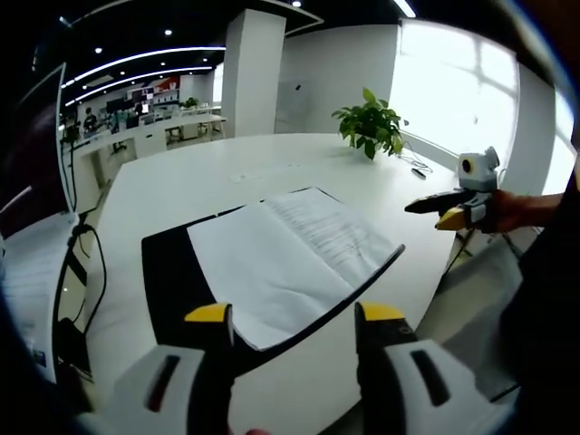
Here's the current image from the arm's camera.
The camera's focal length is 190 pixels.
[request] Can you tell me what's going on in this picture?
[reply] A gripper is held over a white table in an office, where papers lie on a dark folder or mat near a leafy plant, while another gripper is held out from the right.
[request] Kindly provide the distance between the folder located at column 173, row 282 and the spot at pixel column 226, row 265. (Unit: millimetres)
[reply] Approximately 98 millimeters.
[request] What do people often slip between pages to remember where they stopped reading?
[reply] A bookmark
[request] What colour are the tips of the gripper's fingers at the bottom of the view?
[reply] Yellow and black
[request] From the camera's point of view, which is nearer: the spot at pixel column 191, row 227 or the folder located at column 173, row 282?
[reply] Should be the folder located at column 173, row 282.
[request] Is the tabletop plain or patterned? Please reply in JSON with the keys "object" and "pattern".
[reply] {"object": "tabletop", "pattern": "plain"}
